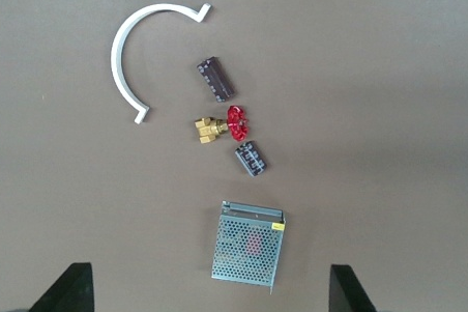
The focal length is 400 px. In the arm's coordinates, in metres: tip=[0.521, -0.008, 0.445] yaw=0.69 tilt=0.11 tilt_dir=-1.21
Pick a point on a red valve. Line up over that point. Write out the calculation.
Red valve: pixel (238, 128)
Where the gripper would land: (239, 123)
Error right in the image ≈ -0.002 m
Error up in the image ≈ -0.007 m
Image right, in the arm's axes = (cos(yaw), sin(yaw)) = (cos(0.69), sin(0.69)) = (0.771, 0.637)
Image up, in the arm's axes = (-sin(yaw), cos(yaw)) = (-0.637, 0.771)
Move = error right × image right + error up × image up = -0.002 × (0.771, 0.637) + (-0.007) × (-0.637, 0.771) = (0.003, -0.007) m
Target = tip + move = (0.521, -0.008) + (0.003, -0.007) = (0.524, -0.015) m
Length of the move = √(0.003² + (-0.007)²) = 0.008 m
Lined up to begin with (within 0.02 m)? 0.008 < 0.02, so yes
